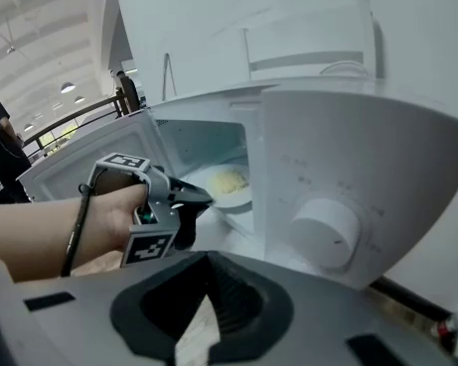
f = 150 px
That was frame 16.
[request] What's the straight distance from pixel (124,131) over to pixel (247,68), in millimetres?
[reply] 397 mm
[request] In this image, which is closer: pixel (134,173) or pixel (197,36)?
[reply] pixel (134,173)
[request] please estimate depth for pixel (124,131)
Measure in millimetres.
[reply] 272 mm
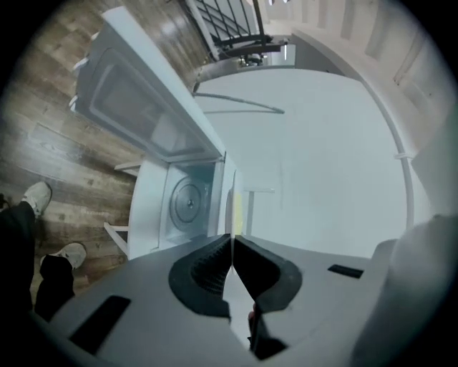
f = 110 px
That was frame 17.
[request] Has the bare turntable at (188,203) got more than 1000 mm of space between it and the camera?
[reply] no
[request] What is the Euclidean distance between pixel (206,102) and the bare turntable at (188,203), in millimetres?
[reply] 922 mm
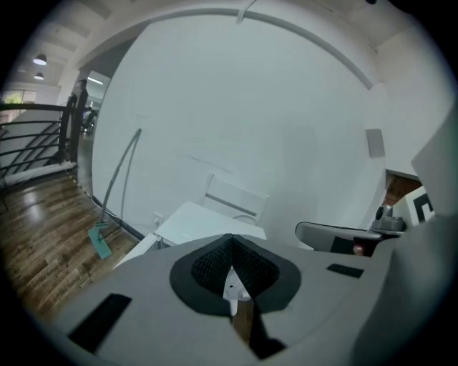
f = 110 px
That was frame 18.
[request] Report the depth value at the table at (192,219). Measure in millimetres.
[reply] 424 mm
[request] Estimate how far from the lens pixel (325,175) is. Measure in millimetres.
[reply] 533 mm
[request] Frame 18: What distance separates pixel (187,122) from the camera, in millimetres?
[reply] 512 mm
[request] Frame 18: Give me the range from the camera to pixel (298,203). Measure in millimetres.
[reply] 578 mm
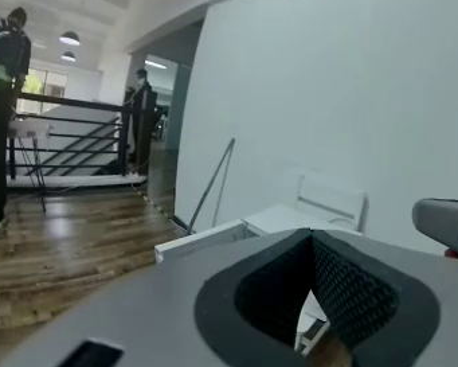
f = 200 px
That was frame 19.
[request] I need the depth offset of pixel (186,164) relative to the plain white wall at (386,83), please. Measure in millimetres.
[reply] 1228 mm
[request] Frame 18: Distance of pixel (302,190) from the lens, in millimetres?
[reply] 560 mm
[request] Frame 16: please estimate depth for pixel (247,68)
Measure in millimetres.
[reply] 395 mm
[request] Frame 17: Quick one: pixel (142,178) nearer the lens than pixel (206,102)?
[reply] yes
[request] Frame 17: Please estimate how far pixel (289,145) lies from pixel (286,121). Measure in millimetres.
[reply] 190 mm
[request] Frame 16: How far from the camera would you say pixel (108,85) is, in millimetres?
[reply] 2908 mm
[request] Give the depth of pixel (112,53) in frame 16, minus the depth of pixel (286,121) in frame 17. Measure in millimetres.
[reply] 1454 mm
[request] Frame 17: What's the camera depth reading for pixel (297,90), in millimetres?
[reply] 641 mm
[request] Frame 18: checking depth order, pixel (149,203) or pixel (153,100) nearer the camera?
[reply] pixel (153,100)
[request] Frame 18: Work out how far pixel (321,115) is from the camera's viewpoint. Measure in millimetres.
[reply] 454 mm
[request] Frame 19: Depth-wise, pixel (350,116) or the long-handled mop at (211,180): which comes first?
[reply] pixel (350,116)
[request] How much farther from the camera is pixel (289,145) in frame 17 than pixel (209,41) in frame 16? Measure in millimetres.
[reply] 142 mm
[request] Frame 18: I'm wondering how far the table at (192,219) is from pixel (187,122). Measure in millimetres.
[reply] 482 mm
